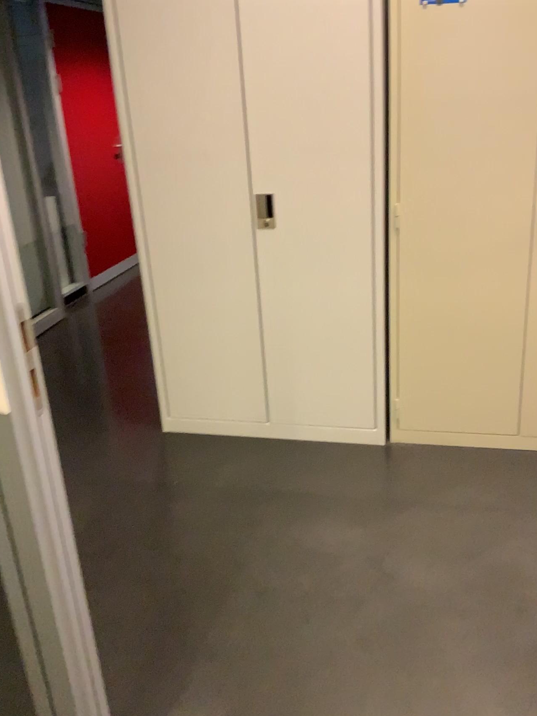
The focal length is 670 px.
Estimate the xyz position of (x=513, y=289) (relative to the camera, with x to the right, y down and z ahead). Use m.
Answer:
(0.91, -0.26, 2.49)

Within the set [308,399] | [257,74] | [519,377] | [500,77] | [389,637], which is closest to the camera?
[389,637]

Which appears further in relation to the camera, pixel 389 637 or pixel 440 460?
pixel 440 460

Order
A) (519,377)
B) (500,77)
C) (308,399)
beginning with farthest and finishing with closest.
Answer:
(308,399), (519,377), (500,77)

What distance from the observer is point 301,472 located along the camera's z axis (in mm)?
2678

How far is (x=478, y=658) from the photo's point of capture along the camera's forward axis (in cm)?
177

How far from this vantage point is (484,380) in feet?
8.70

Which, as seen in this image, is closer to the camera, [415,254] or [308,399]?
[415,254]

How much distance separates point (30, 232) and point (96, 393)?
148cm

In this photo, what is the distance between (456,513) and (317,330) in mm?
873

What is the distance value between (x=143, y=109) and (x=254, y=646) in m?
1.90

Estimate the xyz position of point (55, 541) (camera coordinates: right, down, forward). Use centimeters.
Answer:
(-38, 33, 123)

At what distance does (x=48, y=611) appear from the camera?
128 cm

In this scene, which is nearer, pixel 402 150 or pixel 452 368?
pixel 402 150

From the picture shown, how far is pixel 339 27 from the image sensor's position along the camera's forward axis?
7.46 ft

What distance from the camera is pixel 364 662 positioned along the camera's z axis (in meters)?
1.79

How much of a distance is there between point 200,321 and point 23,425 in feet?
5.69

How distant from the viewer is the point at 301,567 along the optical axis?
2.15 meters

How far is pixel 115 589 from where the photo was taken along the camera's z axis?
2095 mm

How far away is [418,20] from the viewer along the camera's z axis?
2239mm

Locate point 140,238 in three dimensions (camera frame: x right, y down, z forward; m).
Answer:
(-0.51, -0.48, 2.69)

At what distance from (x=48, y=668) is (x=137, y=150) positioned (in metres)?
1.87

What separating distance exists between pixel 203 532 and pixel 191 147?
1415 millimetres
